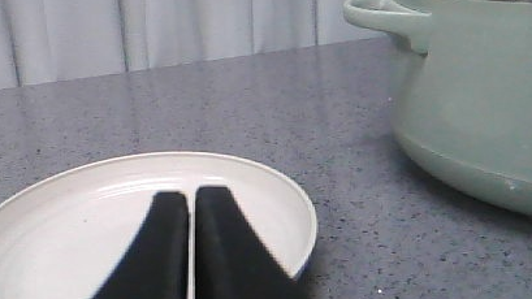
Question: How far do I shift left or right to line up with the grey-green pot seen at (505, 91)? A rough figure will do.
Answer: 7 inches to the right

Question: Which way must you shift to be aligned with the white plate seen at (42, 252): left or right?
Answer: Left

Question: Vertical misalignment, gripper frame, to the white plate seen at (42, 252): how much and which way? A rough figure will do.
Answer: 7 inches down

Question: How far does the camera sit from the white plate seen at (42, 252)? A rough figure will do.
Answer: 15 inches

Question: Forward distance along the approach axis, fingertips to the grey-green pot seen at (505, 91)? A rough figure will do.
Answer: 8 inches

